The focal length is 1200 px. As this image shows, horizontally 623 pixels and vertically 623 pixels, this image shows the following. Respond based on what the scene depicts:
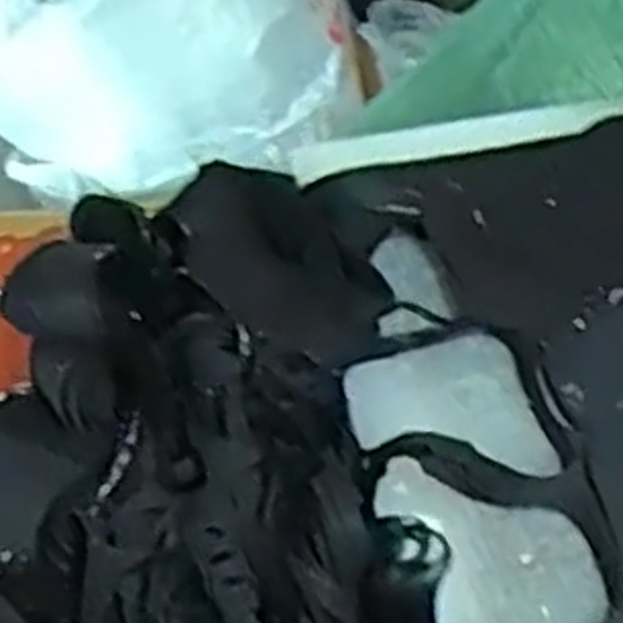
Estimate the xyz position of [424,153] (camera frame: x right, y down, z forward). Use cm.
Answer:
(6.7, -9.3, 70.3)

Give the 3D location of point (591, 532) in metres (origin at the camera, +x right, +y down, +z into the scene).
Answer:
(0.123, 0.097, 0.523)

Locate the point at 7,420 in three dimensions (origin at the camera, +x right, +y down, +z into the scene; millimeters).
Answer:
(-137, 49, 544)

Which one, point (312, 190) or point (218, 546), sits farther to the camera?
point (312, 190)

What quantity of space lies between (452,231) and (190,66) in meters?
0.759

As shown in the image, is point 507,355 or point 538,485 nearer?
point 538,485

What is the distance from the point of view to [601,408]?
0.565 m

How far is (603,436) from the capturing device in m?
0.555

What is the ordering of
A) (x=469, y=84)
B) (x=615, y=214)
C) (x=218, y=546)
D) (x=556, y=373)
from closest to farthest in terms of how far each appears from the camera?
(x=218, y=546) < (x=556, y=373) < (x=615, y=214) < (x=469, y=84)

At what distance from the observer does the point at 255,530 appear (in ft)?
1.679

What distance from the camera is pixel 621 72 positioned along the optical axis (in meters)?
0.750

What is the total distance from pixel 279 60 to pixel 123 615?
1.071m

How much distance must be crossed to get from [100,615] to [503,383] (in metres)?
0.225

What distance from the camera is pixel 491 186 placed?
2.221 ft

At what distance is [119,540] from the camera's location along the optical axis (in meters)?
0.502

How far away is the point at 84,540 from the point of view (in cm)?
50.3

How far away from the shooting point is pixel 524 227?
65.3 cm

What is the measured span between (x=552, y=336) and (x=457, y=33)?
36.3 centimetres

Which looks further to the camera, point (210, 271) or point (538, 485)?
point (210, 271)

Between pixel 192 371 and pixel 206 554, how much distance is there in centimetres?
9.0

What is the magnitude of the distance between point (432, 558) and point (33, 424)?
0.191 meters

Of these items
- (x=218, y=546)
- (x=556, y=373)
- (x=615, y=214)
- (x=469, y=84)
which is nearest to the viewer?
(x=218, y=546)

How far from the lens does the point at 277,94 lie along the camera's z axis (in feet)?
4.560
